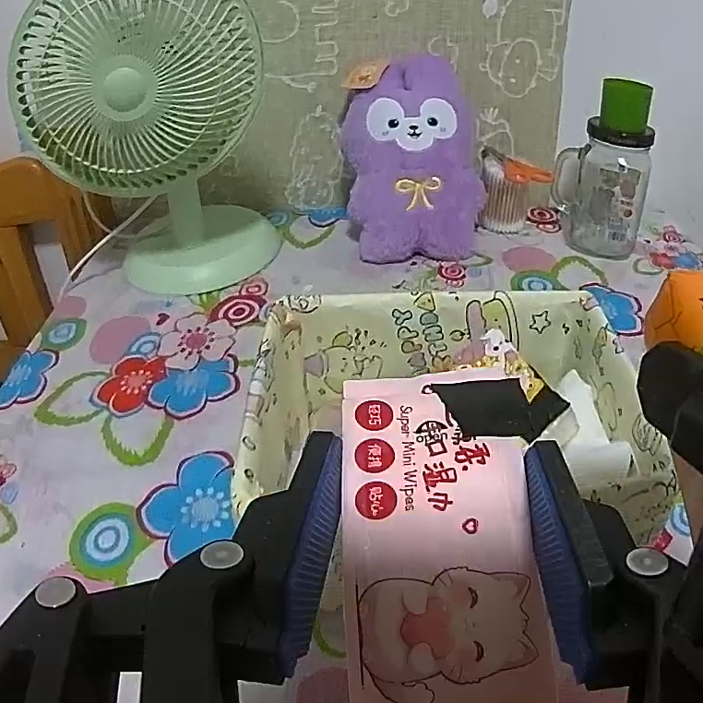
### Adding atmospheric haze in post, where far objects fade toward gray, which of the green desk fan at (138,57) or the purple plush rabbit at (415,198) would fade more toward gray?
The purple plush rabbit.

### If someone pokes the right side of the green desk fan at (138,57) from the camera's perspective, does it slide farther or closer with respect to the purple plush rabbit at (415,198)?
Farther.

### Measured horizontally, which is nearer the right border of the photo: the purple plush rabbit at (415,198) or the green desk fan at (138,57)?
The purple plush rabbit.

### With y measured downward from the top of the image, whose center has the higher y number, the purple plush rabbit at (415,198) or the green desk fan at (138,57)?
The purple plush rabbit.

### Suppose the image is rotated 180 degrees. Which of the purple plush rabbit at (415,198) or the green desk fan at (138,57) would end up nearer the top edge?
The purple plush rabbit.

